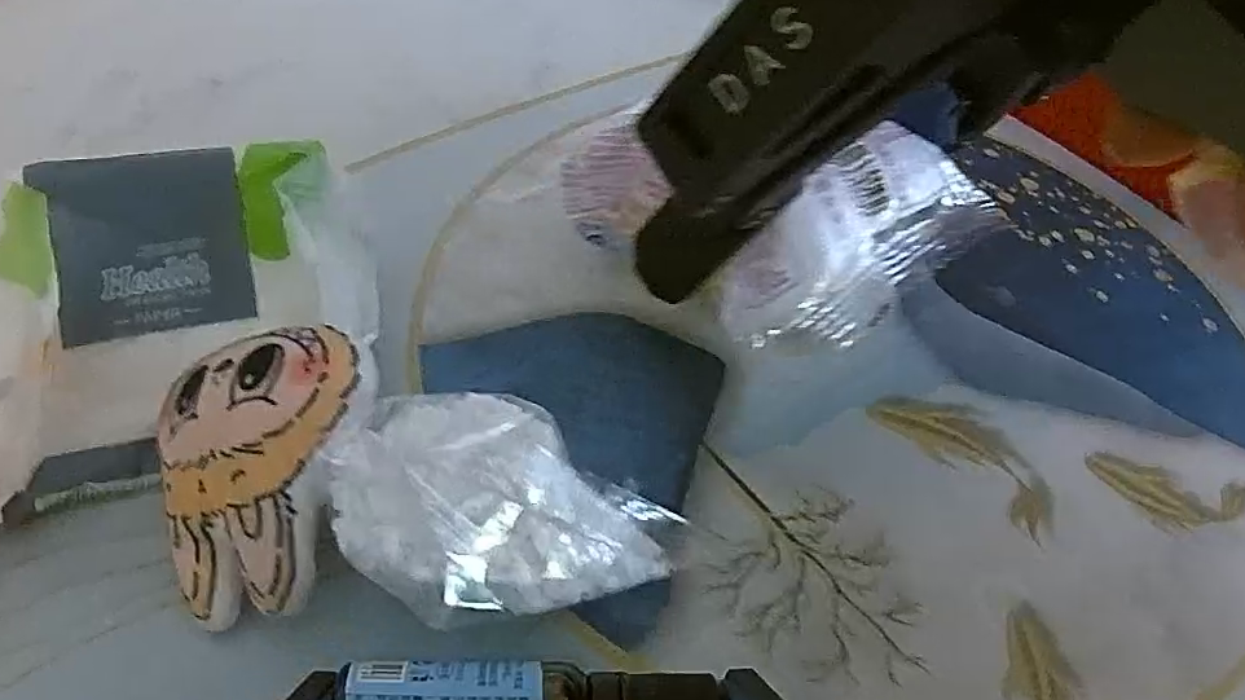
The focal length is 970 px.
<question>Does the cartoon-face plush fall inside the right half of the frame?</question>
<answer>no</answer>
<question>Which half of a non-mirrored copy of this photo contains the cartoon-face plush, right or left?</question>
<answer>left</answer>
